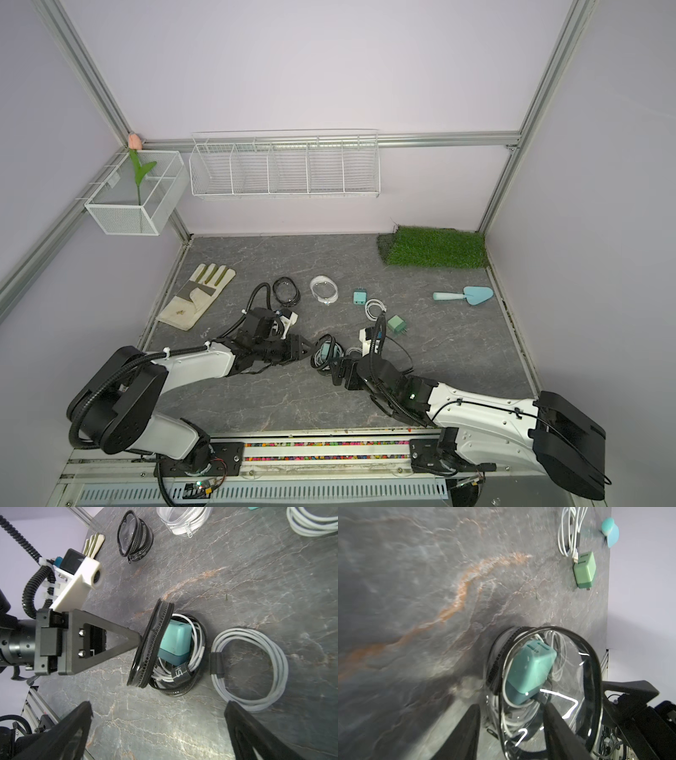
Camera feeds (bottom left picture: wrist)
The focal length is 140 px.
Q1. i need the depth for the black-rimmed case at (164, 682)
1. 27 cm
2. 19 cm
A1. 2.

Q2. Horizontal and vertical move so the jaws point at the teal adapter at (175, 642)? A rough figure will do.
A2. Right 2 cm, up 0 cm

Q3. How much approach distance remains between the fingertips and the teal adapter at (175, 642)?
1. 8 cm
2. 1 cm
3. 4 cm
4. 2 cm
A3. 1.

